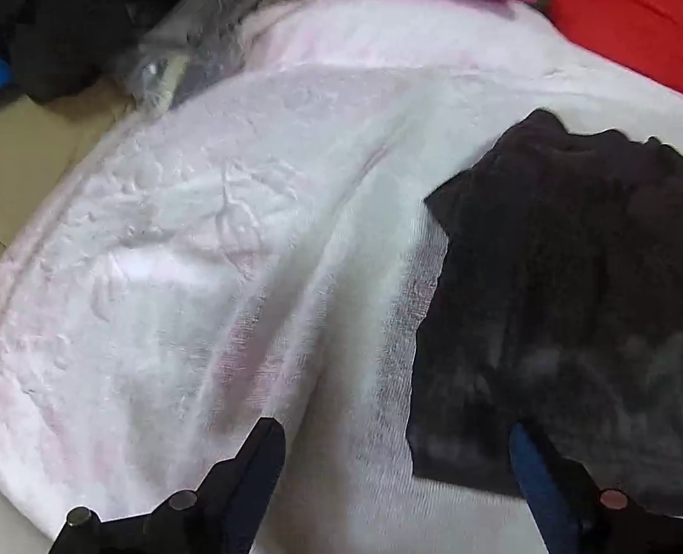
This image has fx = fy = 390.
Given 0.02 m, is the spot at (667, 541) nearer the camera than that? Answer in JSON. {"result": false}
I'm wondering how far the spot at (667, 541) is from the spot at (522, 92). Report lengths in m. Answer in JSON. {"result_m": 0.500}
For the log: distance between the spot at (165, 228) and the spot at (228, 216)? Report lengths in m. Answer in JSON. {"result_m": 0.062}
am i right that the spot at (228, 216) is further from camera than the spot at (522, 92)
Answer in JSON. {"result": false}
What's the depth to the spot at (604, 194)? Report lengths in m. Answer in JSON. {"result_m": 0.207}
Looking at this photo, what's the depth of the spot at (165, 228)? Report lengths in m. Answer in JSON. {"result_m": 0.313}
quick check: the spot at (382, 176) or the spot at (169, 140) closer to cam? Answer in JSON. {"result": "spot at (382, 176)"}
